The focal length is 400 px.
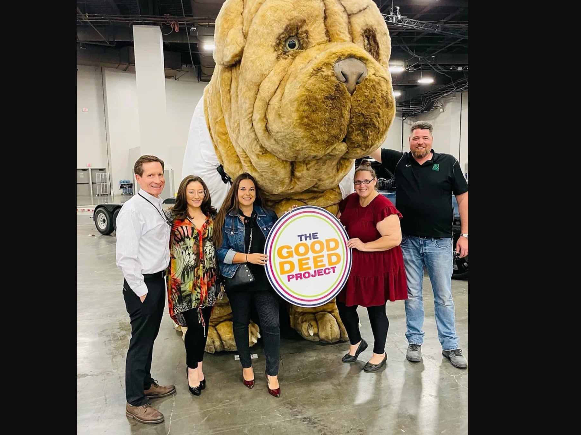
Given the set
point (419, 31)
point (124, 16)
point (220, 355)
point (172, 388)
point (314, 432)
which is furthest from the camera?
point (419, 31)

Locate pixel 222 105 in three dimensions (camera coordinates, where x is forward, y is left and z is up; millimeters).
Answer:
(2500, 420, 691)

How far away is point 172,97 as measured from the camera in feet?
49.2

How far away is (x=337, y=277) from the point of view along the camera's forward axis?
248 cm

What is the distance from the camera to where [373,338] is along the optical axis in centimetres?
334

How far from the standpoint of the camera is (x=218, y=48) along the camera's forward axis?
7.99 ft

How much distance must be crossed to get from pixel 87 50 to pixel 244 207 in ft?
43.3

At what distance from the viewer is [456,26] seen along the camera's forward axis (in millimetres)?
10497

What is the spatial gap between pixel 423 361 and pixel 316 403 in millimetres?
983

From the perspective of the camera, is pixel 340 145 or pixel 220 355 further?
pixel 220 355

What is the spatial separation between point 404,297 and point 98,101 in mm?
14542

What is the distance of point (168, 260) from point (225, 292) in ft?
1.63

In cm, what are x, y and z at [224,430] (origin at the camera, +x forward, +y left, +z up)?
(205, 34, -109)

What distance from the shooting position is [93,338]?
130 inches

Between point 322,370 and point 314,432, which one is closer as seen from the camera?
point 314,432

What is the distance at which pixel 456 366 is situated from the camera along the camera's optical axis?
9.14ft

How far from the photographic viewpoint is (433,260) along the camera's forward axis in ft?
9.25

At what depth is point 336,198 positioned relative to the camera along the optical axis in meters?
2.77

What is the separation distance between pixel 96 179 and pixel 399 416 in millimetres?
14489

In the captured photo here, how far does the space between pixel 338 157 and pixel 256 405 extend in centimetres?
149

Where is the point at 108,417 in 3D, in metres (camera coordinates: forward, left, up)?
(2.18, 1.01, -1.11)

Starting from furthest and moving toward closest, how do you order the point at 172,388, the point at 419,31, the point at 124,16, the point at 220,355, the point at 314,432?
the point at 419,31, the point at 124,16, the point at 220,355, the point at 172,388, the point at 314,432

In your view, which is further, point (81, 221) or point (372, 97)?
point (81, 221)
